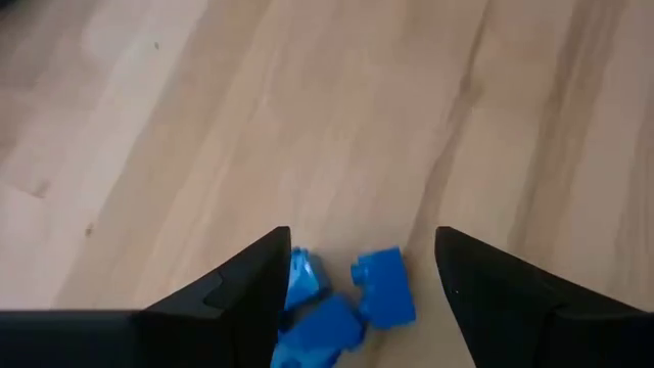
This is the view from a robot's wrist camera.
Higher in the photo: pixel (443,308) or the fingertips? the fingertips
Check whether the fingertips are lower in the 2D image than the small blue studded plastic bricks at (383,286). no
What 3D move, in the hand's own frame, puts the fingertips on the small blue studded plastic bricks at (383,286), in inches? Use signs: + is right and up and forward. (0.6, -1.5, 1.2)
